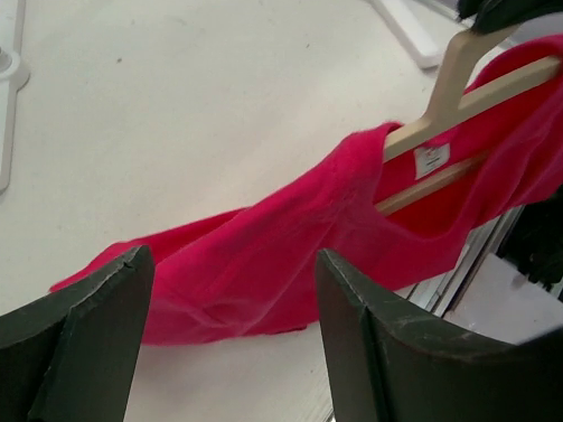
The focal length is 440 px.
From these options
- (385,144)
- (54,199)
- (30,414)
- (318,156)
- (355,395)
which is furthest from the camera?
(318,156)

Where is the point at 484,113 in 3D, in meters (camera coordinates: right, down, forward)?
(0.120, -0.058, 0.269)

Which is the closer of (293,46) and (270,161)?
(270,161)

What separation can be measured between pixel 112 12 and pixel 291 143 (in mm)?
341

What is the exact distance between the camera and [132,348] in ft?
0.409

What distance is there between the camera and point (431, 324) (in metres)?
0.085

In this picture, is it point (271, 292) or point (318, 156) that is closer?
point (271, 292)

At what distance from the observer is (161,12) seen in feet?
2.093

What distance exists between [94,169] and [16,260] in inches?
5.33

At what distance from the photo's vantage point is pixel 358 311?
9.2 centimetres

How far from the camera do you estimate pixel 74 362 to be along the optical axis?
3.28 inches

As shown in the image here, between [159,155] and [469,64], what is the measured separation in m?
0.410

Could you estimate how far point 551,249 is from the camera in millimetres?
533

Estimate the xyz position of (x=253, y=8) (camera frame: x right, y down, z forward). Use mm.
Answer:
(-43, -308, 661)

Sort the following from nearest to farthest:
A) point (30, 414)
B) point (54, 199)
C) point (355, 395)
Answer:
point (30, 414), point (355, 395), point (54, 199)

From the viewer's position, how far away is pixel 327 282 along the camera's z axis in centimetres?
12.5

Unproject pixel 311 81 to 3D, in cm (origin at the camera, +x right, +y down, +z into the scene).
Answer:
(4.1, -18.0, 61.2)

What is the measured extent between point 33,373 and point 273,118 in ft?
1.745

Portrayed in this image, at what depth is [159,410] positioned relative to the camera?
0.416 m

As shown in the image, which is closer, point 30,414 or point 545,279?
point 30,414

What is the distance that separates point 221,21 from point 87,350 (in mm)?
635

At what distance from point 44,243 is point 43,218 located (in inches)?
1.21

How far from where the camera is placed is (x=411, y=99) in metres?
0.617
